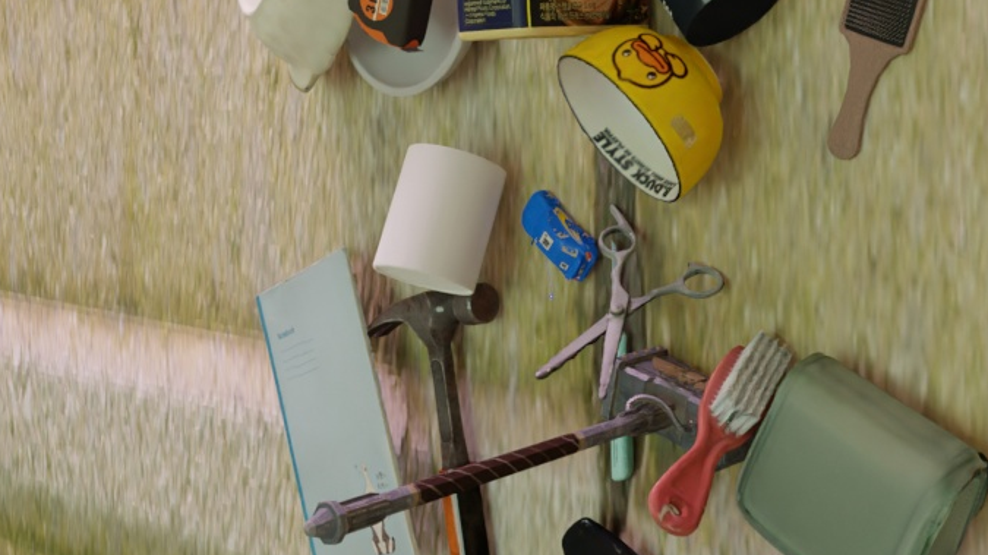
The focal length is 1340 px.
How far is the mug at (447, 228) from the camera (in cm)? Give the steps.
Edge pixels: (460, 149), (420, 290)
True size across the view ≈ 10.7 cm
Size in pixels = √((460 - 420)² + (290 - 149)²) = 147 px
Depth = focal length × true size / size in pixels = 1340 × 10.7 / 147 = 97.5 cm
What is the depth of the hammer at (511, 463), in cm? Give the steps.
Edge pixels: (317, 507), (763, 407)
True size across the view ≈ 25.7 cm
Size in pixels = √((763 - 317)² + (507 - 407)²) = 457 px
Depth = focal length × true size / size in pixels = 1340 × 25.7 / 457 = 75.4 cm
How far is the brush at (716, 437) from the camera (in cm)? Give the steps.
Edge pixels: (769, 332), (666, 531)
True size across the view ≈ 12.9 cm
Size in pixels = √((769 - 666)² + (531 - 332)²) = 224 px
Depth = focal length × true size / size in pixels = 1340 × 12.9 / 224 = 77.2 cm
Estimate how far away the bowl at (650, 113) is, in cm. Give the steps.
Edge pixels: (585, 38), (697, 185)
True size across the view ≈ 11.8 cm
Size in pixels = √((697 - 585)² + (185 - 38)²) = 185 px
Depth = focal length × true size / size in pixels = 1340 × 11.8 / 185 = 85.5 cm
